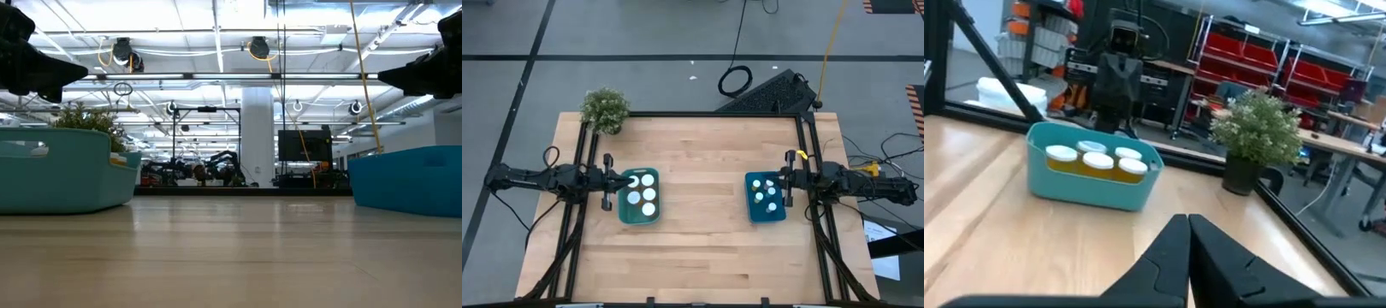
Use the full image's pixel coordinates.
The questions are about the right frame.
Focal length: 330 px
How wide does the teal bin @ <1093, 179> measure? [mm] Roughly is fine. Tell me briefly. About 183 millimeters.
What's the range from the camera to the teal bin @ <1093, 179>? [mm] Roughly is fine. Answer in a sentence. It's roughly 467 millimeters from the lens.
